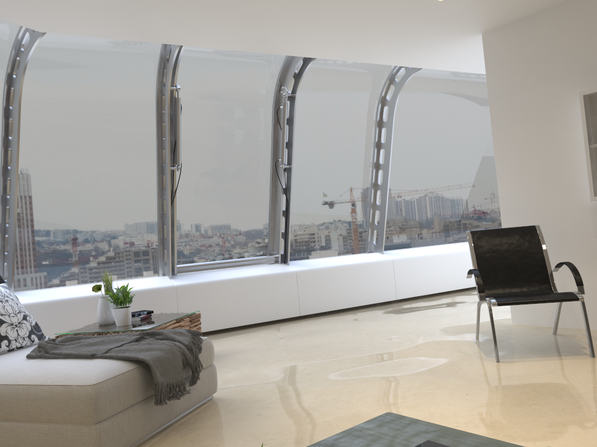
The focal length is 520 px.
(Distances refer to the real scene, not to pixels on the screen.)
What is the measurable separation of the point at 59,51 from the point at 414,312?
488 cm

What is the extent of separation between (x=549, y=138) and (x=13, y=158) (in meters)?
5.13

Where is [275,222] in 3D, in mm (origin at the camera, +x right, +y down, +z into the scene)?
(-303, -19, 6798)

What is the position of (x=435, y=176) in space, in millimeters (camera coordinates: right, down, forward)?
(2135, -730, 8041)

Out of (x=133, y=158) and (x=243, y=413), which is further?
(x=133, y=158)

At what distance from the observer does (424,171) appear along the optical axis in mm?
7909

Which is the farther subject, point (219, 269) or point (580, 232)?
point (219, 269)

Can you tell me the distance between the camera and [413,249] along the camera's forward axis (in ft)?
25.5

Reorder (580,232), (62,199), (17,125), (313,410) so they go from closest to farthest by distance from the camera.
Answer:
(313,410) < (580,232) < (17,125) < (62,199)

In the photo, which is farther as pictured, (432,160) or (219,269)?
(432,160)

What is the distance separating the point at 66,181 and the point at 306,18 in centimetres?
312

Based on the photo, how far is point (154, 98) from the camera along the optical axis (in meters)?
5.82

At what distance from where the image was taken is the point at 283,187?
6.71 metres

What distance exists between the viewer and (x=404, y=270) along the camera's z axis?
7364mm

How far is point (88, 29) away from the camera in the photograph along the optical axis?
4.27 metres

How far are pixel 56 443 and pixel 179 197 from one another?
156 inches

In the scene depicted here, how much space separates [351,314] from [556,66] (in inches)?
144

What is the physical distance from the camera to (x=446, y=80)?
7.44m

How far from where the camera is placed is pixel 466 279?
790 centimetres

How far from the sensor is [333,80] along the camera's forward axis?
669 cm

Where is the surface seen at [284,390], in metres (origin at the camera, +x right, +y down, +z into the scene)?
(-0.10, 1.14, 3.53)

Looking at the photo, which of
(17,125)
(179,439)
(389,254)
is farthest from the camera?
(389,254)

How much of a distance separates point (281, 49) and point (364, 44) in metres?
0.84
